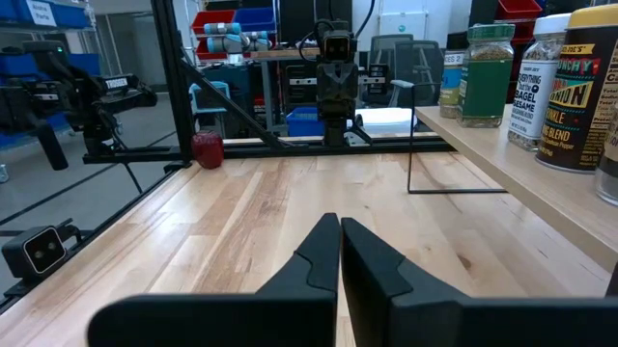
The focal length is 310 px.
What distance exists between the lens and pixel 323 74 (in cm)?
54.9

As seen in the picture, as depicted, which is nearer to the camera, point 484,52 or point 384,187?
point 484,52

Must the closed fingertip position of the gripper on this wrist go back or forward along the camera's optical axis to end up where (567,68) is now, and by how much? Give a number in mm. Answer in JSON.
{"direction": "forward", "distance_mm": 107}

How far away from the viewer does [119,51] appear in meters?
4.873

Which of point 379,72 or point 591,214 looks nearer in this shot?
point 591,214

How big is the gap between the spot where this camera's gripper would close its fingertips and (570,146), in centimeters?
21.0

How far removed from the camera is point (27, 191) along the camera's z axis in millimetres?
2677

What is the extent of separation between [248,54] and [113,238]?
2.353m

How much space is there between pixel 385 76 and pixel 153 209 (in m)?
0.478

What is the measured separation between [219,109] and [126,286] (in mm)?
2437

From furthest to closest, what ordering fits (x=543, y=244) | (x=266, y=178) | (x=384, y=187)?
1. (x=266, y=178)
2. (x=384, y=187)
3. (x=543, y=244)

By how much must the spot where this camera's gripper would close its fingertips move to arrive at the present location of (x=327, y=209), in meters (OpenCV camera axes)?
(0.016, 0.036, 0.395)

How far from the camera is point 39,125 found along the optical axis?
0.647 metres

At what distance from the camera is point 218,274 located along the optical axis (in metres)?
0.370

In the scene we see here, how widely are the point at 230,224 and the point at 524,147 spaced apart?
1.263 ft

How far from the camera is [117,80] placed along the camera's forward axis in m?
0.766

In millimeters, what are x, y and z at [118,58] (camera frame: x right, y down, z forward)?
(-3048, -1863, 4911)

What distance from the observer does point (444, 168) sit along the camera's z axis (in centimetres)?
64.3

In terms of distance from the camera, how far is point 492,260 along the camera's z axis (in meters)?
0.368

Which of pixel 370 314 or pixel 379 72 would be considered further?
pixel 379 72

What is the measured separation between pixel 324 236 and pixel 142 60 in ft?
19.505

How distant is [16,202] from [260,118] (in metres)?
2.031

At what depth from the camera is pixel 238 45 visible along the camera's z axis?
8.397 feet

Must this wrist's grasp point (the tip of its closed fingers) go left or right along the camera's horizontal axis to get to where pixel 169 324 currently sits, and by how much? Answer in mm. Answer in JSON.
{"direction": "left", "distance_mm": 27}

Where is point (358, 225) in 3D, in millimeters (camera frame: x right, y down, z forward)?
(15, 15, 97)

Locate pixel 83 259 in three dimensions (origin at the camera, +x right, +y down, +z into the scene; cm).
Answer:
(-29.8, 11.0, 40.7)

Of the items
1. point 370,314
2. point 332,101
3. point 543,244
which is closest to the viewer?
point 370,314
